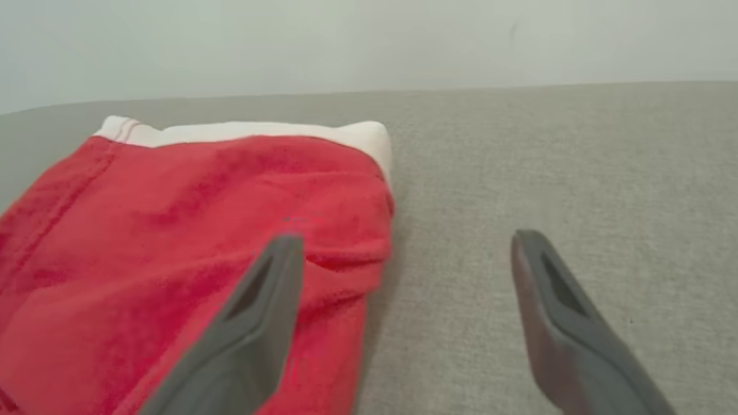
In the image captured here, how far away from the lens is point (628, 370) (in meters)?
0.07

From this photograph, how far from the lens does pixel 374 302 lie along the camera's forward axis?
215mm

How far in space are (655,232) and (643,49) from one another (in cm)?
35.3

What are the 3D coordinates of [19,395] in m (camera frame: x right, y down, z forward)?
(-0.103, 0.056, 0.160)

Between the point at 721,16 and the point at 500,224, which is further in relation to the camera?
the point at 721,16

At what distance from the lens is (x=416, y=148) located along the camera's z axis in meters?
0.32

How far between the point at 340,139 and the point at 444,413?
0.413 ft

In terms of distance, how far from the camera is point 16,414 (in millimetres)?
170

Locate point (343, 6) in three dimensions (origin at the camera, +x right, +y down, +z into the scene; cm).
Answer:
(-2.5, -21.5, 57.7)

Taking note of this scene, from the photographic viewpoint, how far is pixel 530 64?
53.8 centimetres

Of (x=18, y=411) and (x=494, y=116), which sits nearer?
(x=18, y=411)

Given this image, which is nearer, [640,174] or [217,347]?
[217,347]

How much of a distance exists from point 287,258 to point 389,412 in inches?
3.79

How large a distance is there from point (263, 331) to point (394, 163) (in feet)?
0.75

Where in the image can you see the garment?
[147,282]

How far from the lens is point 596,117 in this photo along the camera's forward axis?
1.044 feet

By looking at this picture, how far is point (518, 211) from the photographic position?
24.4 centimetres

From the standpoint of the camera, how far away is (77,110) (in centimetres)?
51.0
